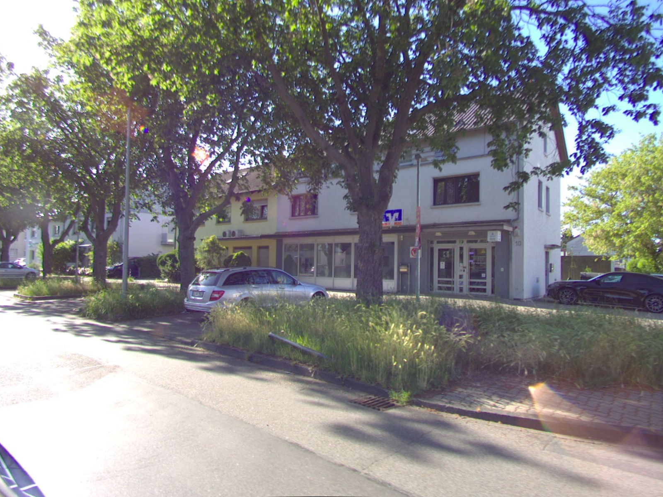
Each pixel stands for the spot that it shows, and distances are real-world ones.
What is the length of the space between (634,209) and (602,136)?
87.5ft

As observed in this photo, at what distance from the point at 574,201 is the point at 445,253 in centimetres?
2405

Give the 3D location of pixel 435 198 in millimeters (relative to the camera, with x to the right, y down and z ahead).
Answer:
(4964, -2325, 19862)

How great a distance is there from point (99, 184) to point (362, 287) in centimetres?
1645

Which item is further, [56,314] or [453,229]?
[453,229]

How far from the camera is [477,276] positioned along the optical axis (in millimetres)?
21875

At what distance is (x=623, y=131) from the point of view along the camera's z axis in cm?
789

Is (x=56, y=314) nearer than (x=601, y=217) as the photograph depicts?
Yes

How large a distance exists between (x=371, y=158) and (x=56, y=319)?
931cm

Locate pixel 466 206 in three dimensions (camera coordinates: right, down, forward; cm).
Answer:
(598, -182, 1843)

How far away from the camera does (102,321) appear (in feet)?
36.1

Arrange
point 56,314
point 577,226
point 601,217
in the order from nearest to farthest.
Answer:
point 56,314 < point 601,217 < point 577,226

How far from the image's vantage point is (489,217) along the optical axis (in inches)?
703

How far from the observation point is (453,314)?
22.6 ft

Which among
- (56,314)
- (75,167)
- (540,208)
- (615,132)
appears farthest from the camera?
(540,208)

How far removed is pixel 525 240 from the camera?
670 inches

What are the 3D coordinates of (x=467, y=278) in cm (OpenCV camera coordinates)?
(607, 128, 1858)

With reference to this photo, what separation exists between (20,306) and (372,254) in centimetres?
1274

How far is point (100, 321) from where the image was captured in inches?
433

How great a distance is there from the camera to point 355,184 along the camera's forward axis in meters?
8.62

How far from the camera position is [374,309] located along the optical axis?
716 cm

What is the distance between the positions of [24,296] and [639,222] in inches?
1485

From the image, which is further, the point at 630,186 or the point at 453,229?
the point at 630,186
